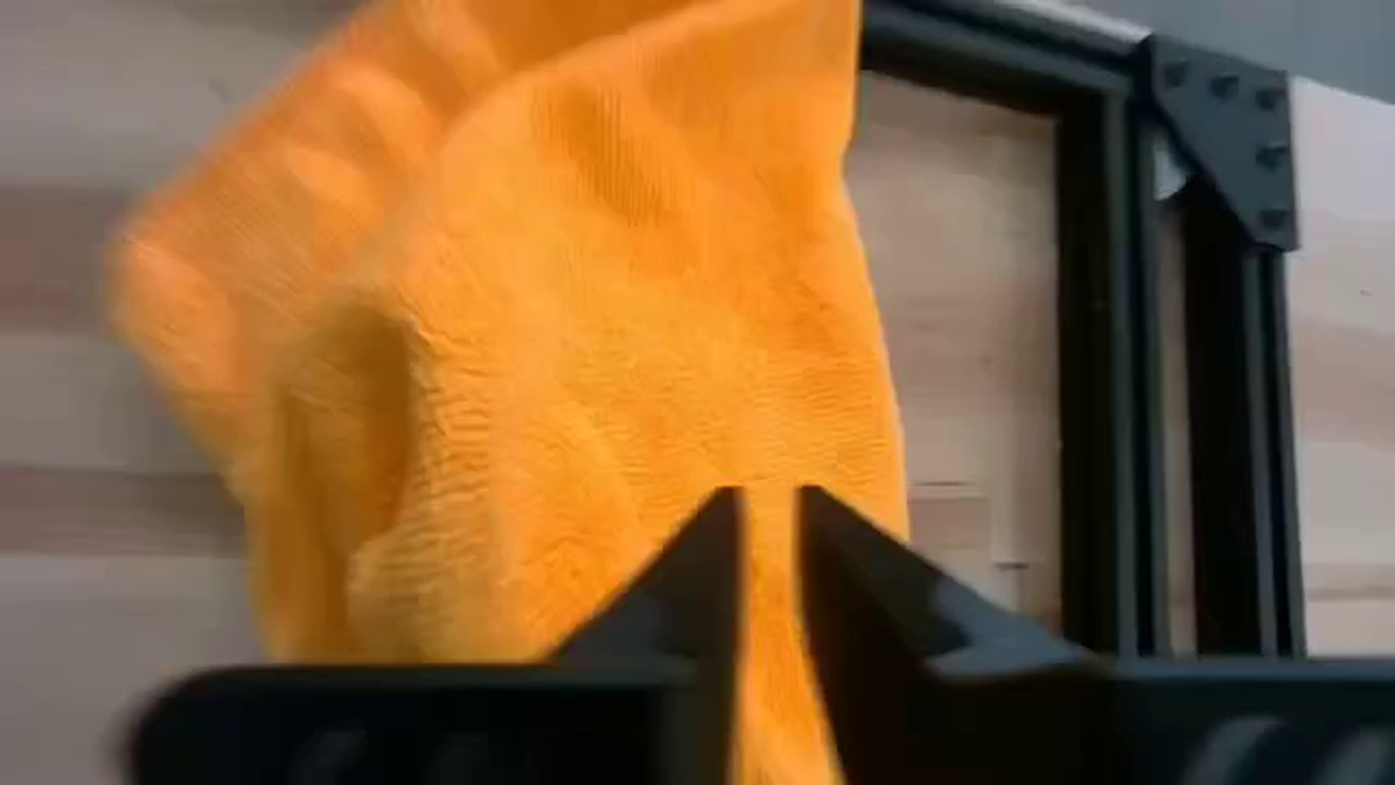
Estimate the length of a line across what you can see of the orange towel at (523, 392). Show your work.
Physical size ≈ 16.1 cm
Opposite edges: (171, 392), (890, 392)
Size in the image = 890 - 171 = 719 px
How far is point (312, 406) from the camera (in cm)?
13.1
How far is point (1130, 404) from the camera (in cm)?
21.3
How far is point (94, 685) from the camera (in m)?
0.14
